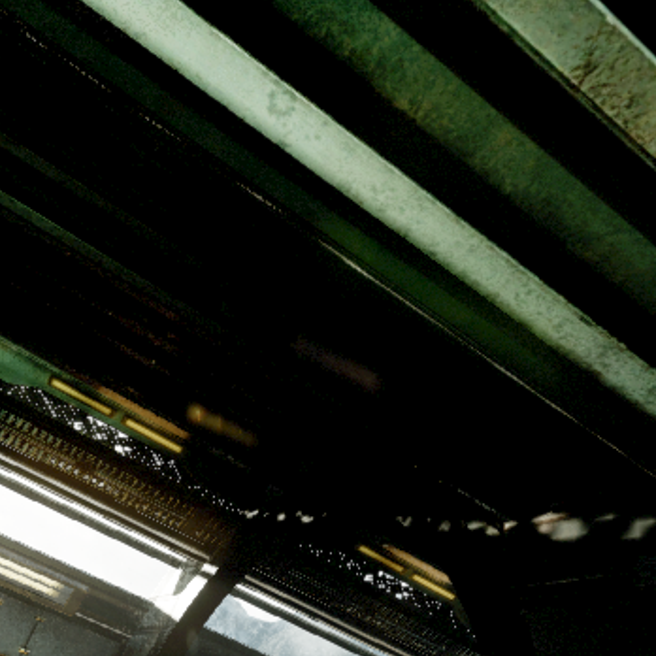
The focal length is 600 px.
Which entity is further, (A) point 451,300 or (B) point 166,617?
(B) point 166,617

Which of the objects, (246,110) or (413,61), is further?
(246,110)

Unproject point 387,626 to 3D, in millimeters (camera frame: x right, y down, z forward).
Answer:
(692, 3530, 6810)

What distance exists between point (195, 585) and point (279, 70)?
6.09 meters

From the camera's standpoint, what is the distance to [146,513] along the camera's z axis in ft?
19.4

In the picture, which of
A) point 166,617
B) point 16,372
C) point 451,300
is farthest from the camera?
point 166,617

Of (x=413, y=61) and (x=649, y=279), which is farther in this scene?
(x=649, y=279)

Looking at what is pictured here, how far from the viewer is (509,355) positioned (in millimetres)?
1334

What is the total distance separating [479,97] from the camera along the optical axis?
0.95 m

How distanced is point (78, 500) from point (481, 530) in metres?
4.57

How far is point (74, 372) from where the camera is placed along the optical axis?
524cm

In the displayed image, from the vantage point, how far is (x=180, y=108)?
1081 mm

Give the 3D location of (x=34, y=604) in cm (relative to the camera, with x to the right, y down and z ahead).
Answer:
(-348, 328, 652)

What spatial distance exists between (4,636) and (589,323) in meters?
7.41

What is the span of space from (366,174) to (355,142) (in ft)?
0.20

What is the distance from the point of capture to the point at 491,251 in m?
1.15

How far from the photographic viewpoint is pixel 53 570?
6508 millimetres

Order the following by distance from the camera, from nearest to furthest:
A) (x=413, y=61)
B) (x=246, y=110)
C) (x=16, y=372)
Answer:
1. (x=413, y=61)
2. (x=246, y=110)
3. (x=16, y=372)

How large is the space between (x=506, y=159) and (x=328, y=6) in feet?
1.14

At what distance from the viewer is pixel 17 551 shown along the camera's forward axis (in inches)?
251

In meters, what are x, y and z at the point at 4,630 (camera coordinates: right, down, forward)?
(-3.71, 3.47, 6.24)

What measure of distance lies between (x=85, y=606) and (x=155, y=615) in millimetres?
902

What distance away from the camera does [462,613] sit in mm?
6853
